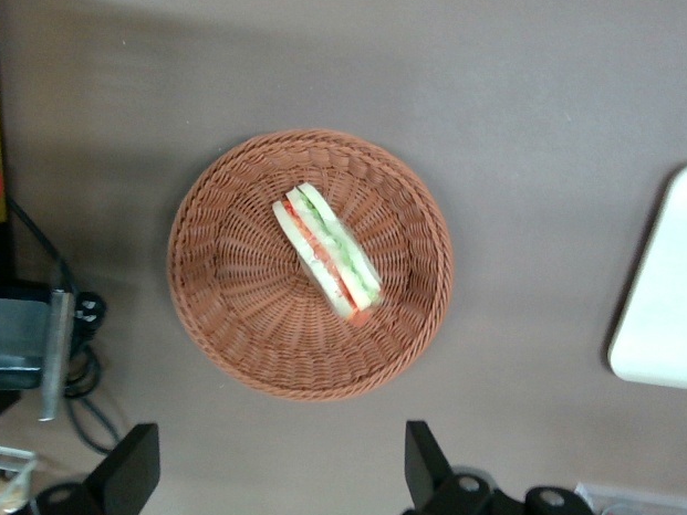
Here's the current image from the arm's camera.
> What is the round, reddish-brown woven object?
A wicker basket
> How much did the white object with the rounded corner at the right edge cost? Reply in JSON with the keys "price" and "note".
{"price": null, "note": "The photo doesn't show what it cost."}
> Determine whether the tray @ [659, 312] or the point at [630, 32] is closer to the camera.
It's the point at [630, 32].
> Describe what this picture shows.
Seen from above, a sandwich with red and green filling lies in a round wicker basket on a grey surface, with black gripper parts at the bottom, a black cable on the left and part of a white object on the right.
